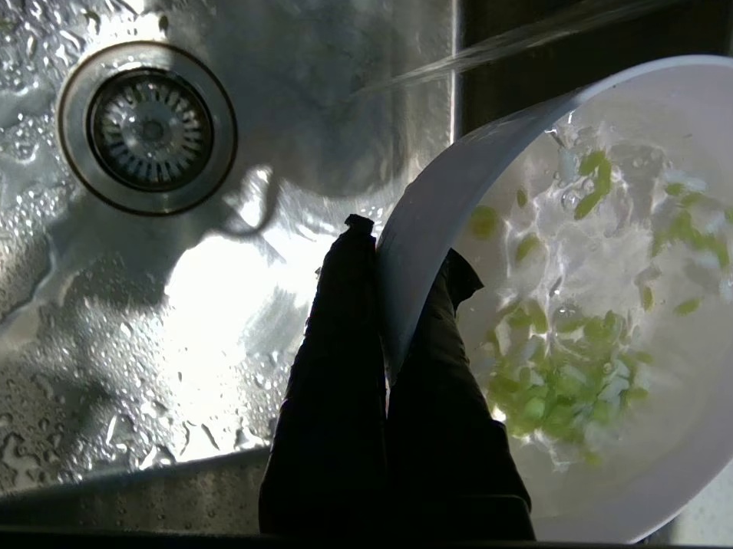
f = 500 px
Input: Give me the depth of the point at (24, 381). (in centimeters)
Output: Around 35.0 centimeters
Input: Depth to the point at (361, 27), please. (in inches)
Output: Around 14.6 inches
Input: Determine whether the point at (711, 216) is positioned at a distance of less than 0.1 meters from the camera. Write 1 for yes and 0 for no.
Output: 0
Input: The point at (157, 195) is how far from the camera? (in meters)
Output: Around 0.352 meters
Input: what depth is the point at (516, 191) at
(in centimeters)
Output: Around 14.7 centimeters
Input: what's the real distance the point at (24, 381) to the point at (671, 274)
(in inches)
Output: Around 15.9 inches
